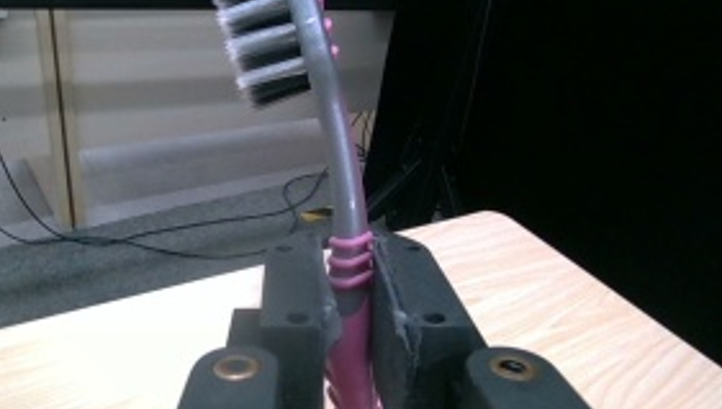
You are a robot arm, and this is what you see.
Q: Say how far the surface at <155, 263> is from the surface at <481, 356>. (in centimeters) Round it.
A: about 152 cm
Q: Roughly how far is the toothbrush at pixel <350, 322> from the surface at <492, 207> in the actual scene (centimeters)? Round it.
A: about 140 cm
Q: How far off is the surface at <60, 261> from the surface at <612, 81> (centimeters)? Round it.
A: about 135 cm
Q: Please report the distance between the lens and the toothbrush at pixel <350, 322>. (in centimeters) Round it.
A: about 10 cm
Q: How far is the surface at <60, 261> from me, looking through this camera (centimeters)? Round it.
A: about 139 cm
